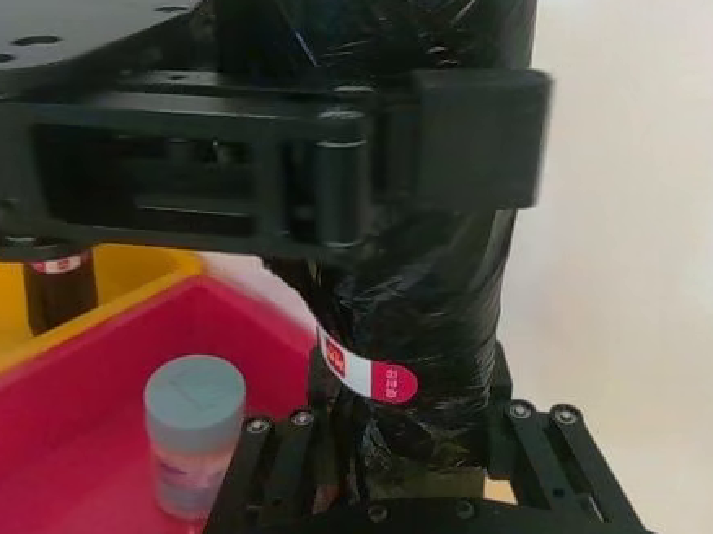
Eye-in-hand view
Pixel (46, 533) is how far from the camera?
1) 231 mm 2) 344 mm
Answer:
2) 344 mm
The label at (383, 378) is how far from the camera?
1) 221 mm 2) 133 mm 3) 612 mm 4) 368 mm
Answer:
2) 133 mm
Pixel (551, 236) is how far from the camera?
1) 277 mm 2) 142 mm 3) 73 mm
Answer:
1) 277 mm
Pixel (481, 147) is how far from the camera?
1) 180 mm 2) 54 mm 3) 81 mm 4) 121 mm
Answer:
3) 81 mm
Pixel (318, 57) is how far from the camera?
1) 56 mm 2) 137 mm 3) 215 mm 4) 88 mm
Answer:
4) 88 mm
